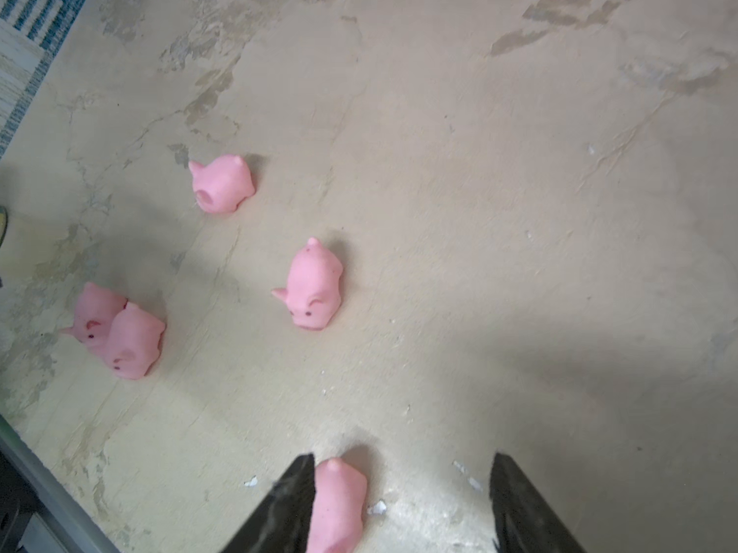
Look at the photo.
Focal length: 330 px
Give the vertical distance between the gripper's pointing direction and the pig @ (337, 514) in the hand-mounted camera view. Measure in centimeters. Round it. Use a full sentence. The gripper's vertical error to the pig @ (337, 514), expressed in its own frame, is 7 centimetres down.
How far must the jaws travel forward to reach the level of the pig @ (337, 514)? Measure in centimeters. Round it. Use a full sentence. To be level with the pig @ (337, 514), the gripper must still advance 3 centimetres.
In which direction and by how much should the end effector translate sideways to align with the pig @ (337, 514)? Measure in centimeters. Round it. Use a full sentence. The left/right gap between the gripper fingers and the pig @ (337, 514) measures 3 centimetres left.
